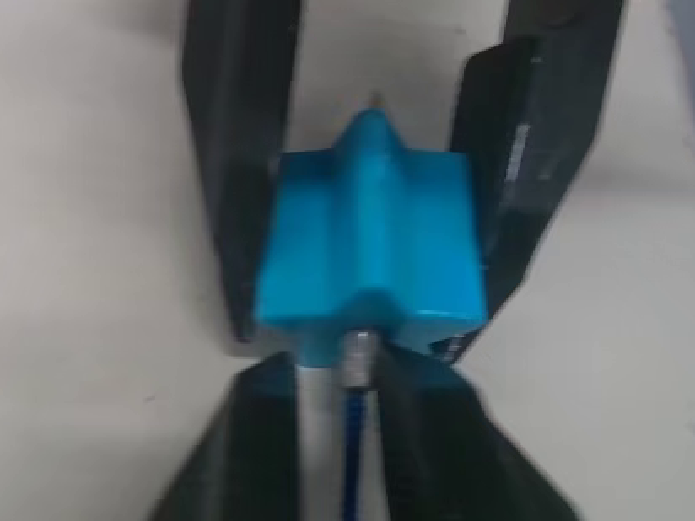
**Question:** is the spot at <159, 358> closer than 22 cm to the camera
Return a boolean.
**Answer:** true

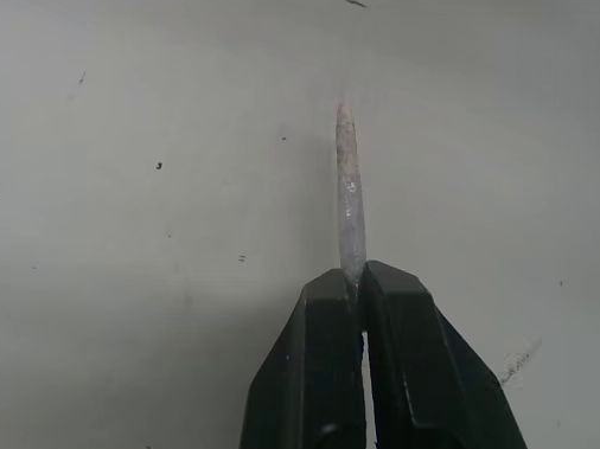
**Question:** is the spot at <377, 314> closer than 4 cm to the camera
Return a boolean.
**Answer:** false

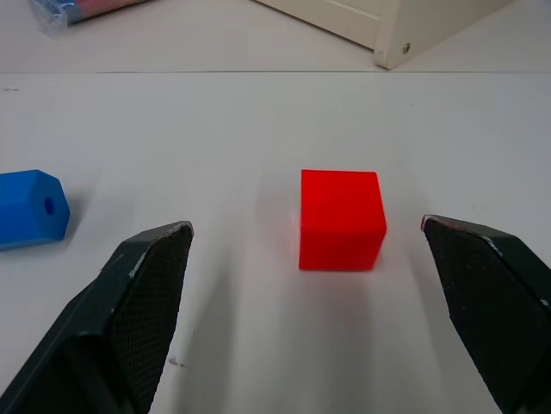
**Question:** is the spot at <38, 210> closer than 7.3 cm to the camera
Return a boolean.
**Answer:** false

